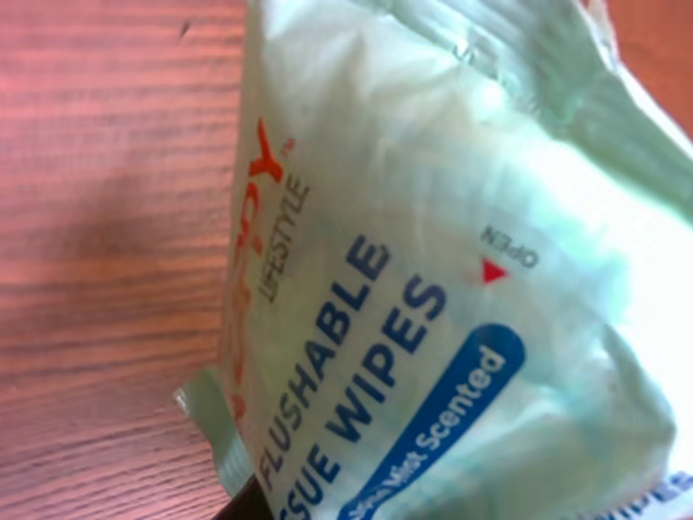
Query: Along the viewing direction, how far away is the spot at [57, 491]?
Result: roughly 18.6 centimetres
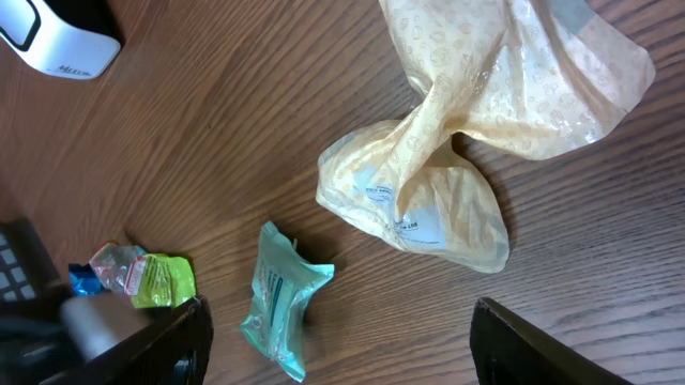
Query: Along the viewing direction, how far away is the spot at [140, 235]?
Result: roughly 46.0 centimetres
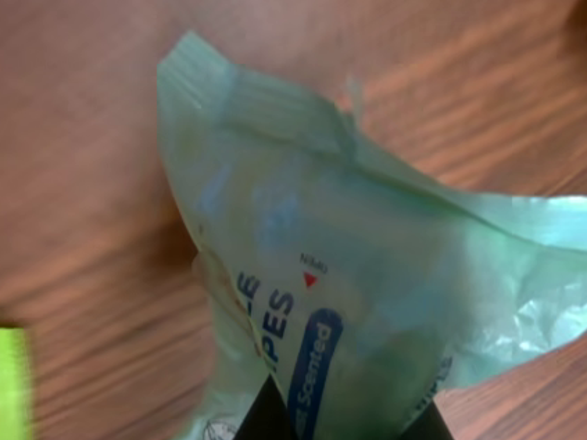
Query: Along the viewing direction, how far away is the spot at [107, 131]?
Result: roughly 16.2 centimetres
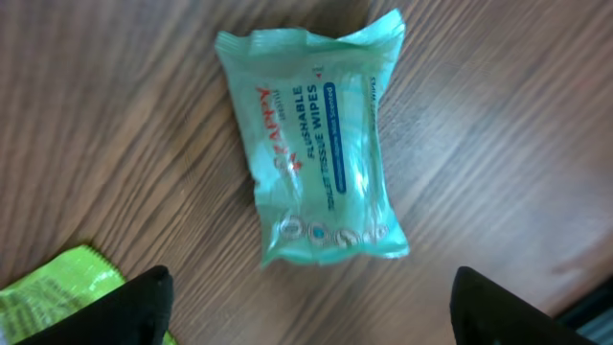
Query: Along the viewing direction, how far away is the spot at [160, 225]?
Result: roughly 19.3 centimetres
